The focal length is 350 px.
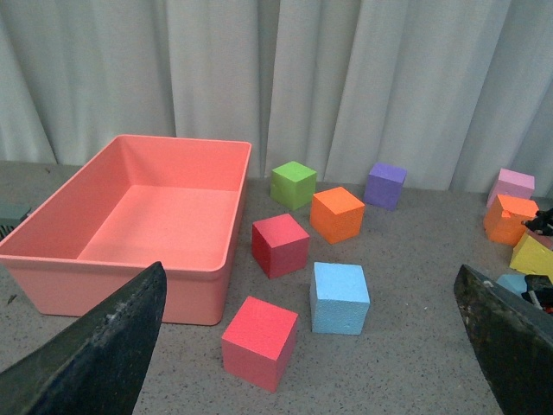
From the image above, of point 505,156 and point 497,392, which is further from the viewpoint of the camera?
point 505,156

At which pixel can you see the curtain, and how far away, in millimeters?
(346, 78), 613 millimeters

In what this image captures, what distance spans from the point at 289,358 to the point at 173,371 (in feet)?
0.41

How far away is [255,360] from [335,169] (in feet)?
1.55

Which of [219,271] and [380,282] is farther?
[380,282]

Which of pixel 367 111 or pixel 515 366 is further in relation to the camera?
pixel 367 111

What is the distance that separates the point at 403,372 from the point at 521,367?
1.133 feet

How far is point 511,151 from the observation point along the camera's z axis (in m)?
0.66

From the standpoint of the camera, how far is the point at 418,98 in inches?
24.84

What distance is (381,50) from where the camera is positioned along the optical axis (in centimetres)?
58.2

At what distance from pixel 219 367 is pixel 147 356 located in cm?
31.1

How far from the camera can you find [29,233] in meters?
0.40

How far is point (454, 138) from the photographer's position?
66.0 centimetres

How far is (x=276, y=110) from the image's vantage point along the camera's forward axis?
650mm

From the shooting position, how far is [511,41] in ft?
1.92

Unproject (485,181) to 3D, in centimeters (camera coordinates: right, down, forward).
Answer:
(43.2, -6.3, 70.7)

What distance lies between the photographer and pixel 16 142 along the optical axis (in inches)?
28.27

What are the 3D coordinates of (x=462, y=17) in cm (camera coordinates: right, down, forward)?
(30.2, -31.5, 55.2)
